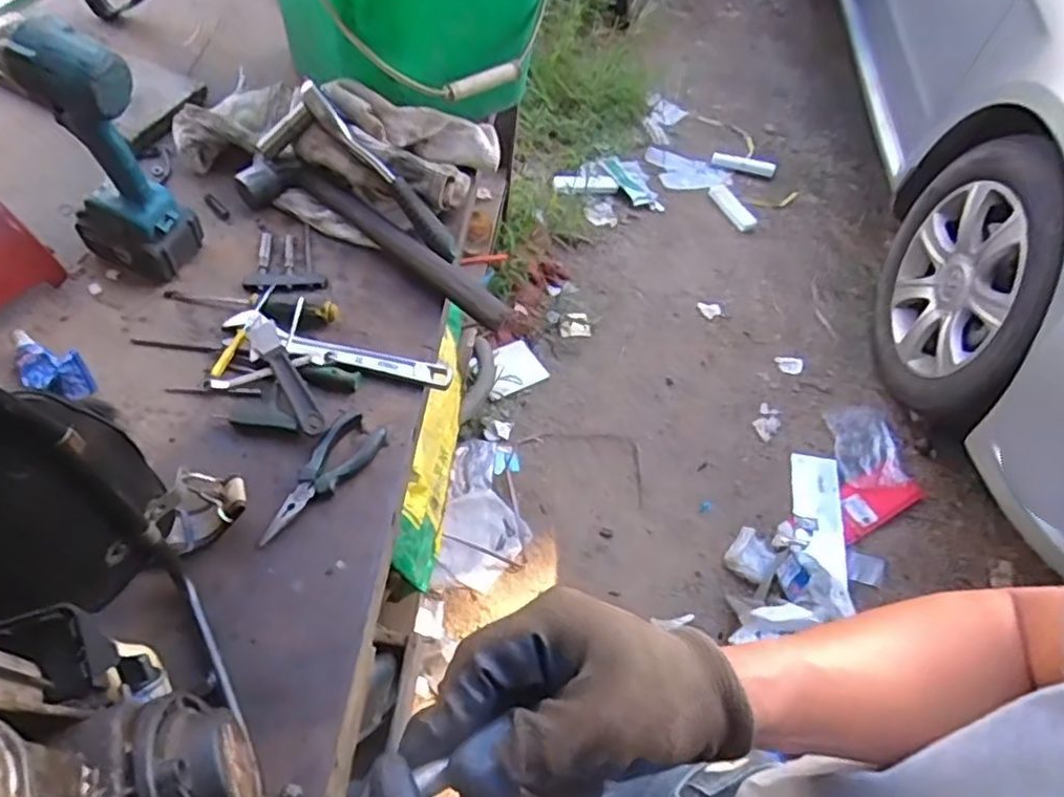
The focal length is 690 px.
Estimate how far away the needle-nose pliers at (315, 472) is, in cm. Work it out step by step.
Edge pixels: (362, 418), (258, 546)
Real size across the view ≈ 15.8 cm
Apparent size = √((362 - 258)² + (546 - 418)²) = 165 px
Depth = focal length · real size / apparent size = 690 · 15.8 / 165 = 66.1 cm
